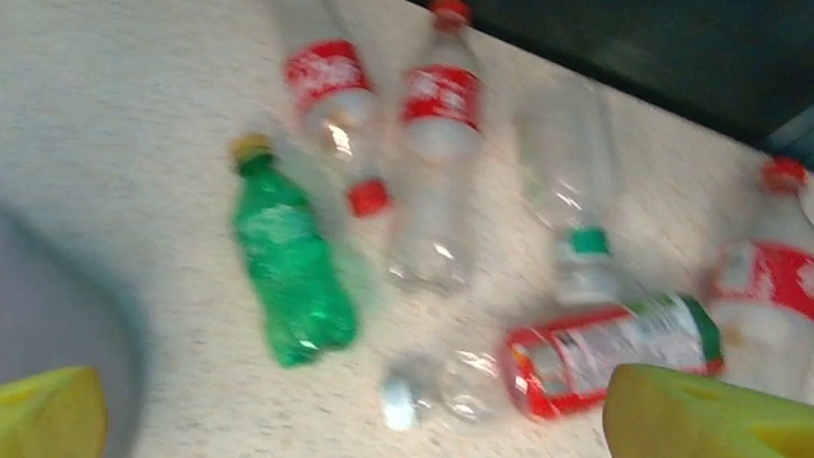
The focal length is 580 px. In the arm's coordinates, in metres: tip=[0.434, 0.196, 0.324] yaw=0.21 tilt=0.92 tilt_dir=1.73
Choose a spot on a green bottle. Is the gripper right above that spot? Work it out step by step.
Green bottle: pixel (294, 273)
Where the gripper would land: (321, 449)
Error right in the image ≈ -0.020 m
Error up in the image ≈ 0.101 m
Image right, in the arm's axes = (cos(yaw), sin(yaw)) = (cos(0.21), sin(0.21)) = (0.978, 0.208)
Image up, in the arm's axes = (-sin(yaw), cos(yaw)) = (-0.208, 0.978)
Move = error right · image right + error up · image up = -0.020 · (0.978, 0.208) + 0.101 · (-0.208, 0.978) = (-0.041, 0.095) m
New position = tip + move = (0.434, 0.196) + (-0.041, 0.095) = (0.393, 0.291) m
Distance to move = √((-0.041)² + 0.095²) = 0.103 m
Lined up (within 0.02 m)? 0.103 ≥ 0.02, so no
